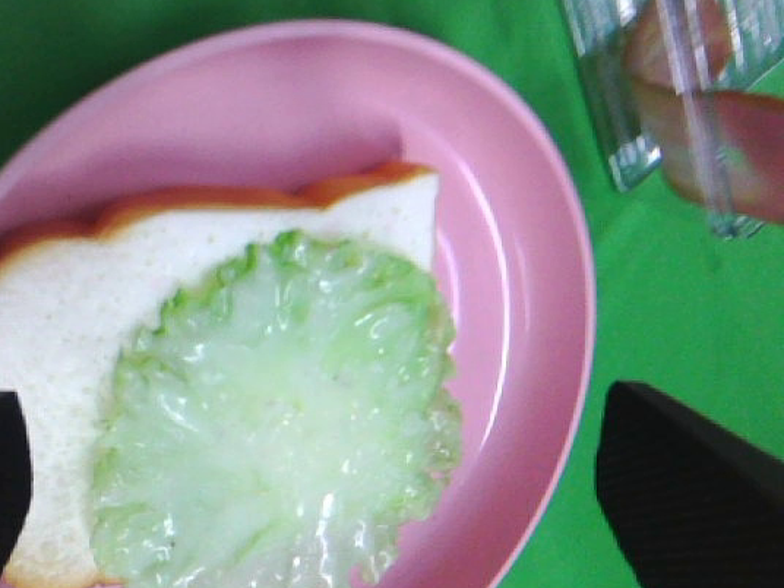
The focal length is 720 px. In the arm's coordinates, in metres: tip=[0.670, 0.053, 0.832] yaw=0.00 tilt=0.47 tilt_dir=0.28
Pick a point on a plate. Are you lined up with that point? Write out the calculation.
Plate: at (284, 104)
Where the gripper would land: (189, 315)
Gap right in the image ≈ 0.031 m
Gap up in the image ≈ 0.051 m
Image right, in the arm's axes = (cos(yaw), sin(yaw)) = (cos(0.00), sin(0.00)) = (1.000, 0.000)
Image up, in the arm's axes = (-sin(yaw), cos(yaw)) = (0.000, 1.000)
Move = gap right × image right + gap up × image up = 0.031 × (1.000, 0.000) + 0.051 × (0.000, 1.000) = (0.031, 0.051) m
New position = tip + move = (0.670, 0.053) + (0.031, 0.051) = (0.701, 0.104) m
Length of the move = √(0.031² + 0.051²) = 0.060 m
Lined up (within 0.02 m)? 0.060 ≥ 0.02, so no
